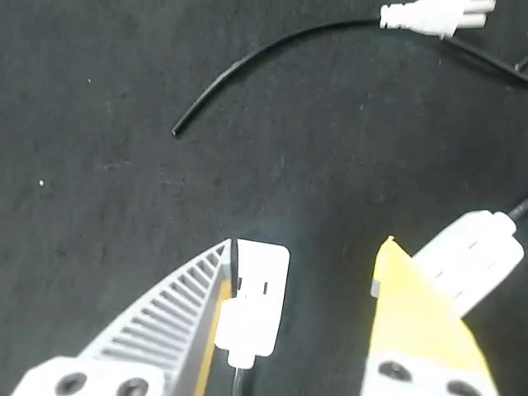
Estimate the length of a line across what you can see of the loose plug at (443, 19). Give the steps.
Actual size ≈ 5.3 cm
Edge pixels: (380, 19), (486, 19)
Size in the image = 486 - 380 = 106 px
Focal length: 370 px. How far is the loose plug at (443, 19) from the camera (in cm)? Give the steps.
Depth = focal length × actual size / size in the image = 370 × 5.3 / 106 = 18.5 cm
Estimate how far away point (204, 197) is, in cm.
19.1
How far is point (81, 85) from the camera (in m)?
0.195
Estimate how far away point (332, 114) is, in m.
0.196
